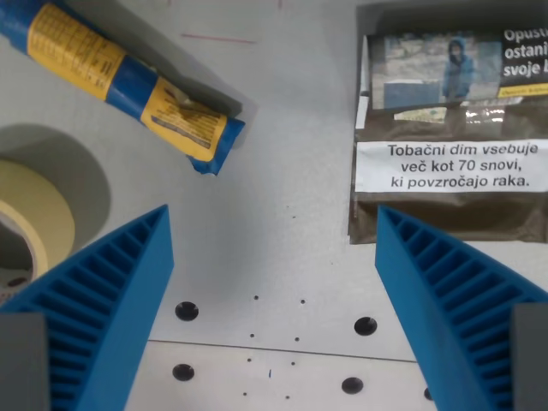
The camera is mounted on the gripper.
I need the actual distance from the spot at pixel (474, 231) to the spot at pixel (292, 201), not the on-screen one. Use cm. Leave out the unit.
13.0
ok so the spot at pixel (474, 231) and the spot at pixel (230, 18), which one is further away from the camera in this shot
spot at pixel (474, 231)
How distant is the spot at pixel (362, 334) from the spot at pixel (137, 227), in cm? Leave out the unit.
30.6
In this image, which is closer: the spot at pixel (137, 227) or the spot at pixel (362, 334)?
spot at pixel (137, 227)
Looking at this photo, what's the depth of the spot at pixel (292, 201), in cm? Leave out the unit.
36.1
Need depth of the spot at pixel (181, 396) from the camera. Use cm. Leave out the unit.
43.8
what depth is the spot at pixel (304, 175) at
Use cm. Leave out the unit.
35.3
